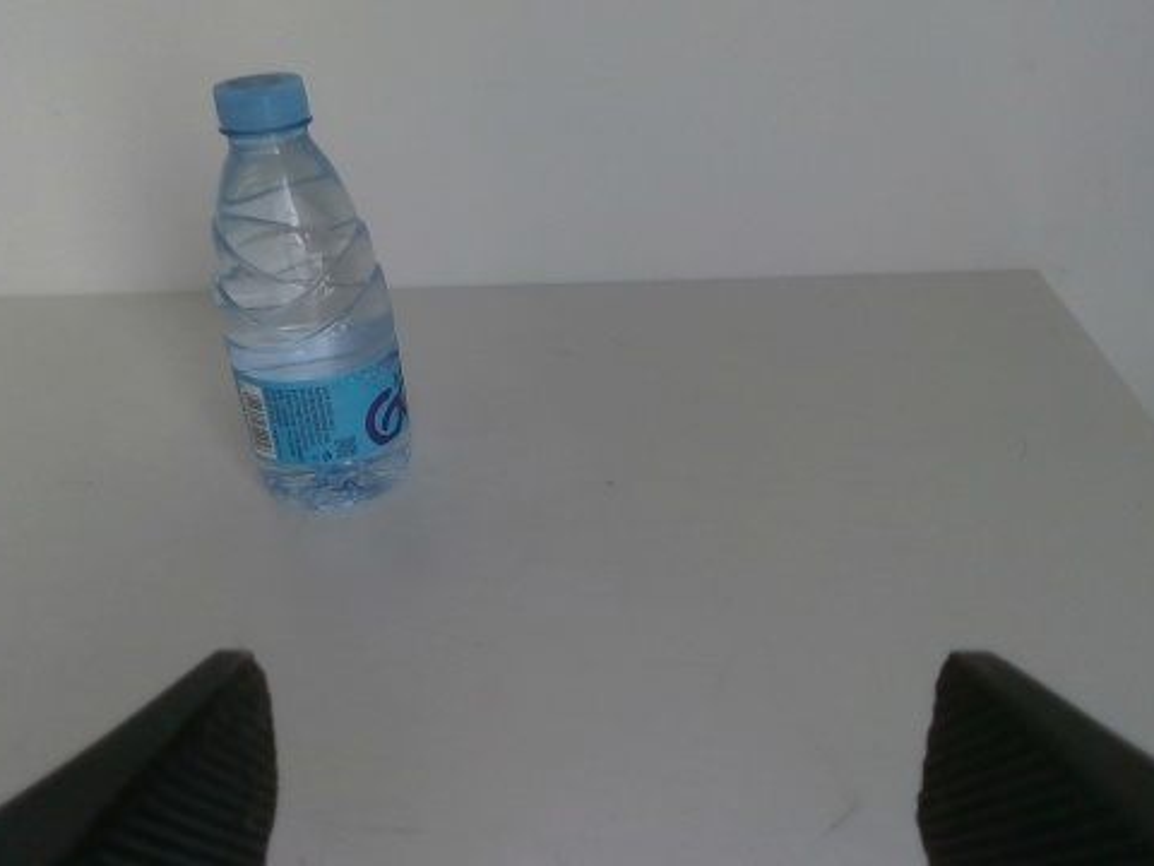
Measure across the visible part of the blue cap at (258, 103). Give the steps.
Actual span ≈ 3.0 cm
Opposite edges: (218, 109), (306, 96)
Span in the image = sqrt((306 - 218)^2 + (109 - 96)^2) = 89 px
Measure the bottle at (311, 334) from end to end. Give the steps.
Actual span ≈ 16.6 cm
Opposite edges: (249, 78), (352, 503)
Span in the image = sqrt((352 - 249)^2 + (503 - 78)^2) = 437 px
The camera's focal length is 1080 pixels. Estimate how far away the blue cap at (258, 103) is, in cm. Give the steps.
Distance = focal length * actual span / span in the image = 1080 * 3.0 / 89 = 36.4 cm
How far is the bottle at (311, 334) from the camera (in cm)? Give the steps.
Distance = focal length * actual span / span in the image = 1080 * 16.6 / 437 = 41.0 cm
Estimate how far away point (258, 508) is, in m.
0.453
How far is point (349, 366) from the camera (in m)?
0.401
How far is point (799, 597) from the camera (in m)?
0.376
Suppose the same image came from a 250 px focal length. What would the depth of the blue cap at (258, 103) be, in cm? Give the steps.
Distance = focal length * actual span / span in the image = 250 * 3.0 / 89 = 8.4 cm
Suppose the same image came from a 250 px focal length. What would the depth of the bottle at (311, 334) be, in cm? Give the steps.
Distance = focal length * actual span / span in the image = 250 * 16.6 / 437 = 9.5 cm
